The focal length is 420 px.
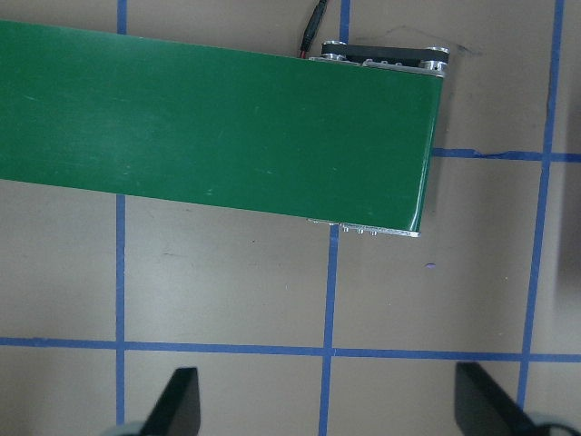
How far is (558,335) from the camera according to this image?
502 millimetres

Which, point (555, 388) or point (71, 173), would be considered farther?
point (555, 388)

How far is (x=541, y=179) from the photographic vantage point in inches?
18.96

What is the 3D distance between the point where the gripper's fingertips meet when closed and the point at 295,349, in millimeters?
352

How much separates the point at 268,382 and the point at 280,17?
0.418 metres

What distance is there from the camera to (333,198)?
40.8 cm

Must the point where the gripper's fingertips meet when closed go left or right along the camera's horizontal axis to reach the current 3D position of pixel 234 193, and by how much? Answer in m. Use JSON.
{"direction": "left", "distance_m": 0.070}

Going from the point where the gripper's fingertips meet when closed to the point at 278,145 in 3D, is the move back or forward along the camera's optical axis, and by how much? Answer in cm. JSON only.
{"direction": "forward", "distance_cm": 24.4}

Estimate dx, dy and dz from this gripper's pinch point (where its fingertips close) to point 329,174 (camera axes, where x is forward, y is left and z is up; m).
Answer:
(0.247, -0.022, 0.099)

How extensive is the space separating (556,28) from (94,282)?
1.955ft

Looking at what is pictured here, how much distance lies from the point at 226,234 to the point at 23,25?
0.284 metres

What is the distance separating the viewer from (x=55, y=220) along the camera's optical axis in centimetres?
47.6

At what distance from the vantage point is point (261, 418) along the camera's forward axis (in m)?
0.506

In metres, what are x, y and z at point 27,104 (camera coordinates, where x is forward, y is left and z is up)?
(0.400, 0.257, 0.106)

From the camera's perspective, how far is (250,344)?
1.627 feet

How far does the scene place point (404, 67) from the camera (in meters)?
0.395

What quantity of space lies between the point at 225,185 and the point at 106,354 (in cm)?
26.4

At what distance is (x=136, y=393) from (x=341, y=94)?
415mm

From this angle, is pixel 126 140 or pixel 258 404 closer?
pixel 126 140

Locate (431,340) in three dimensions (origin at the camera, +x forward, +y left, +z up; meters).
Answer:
(0.500, -0.162, -0.149)

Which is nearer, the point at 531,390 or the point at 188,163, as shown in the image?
the point at 188,163

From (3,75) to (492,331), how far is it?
23.29 inches

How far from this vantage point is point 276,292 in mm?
490

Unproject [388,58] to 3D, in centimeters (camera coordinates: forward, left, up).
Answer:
(40.6, -9.0, 15.2)

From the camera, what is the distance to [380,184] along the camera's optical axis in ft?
1.339
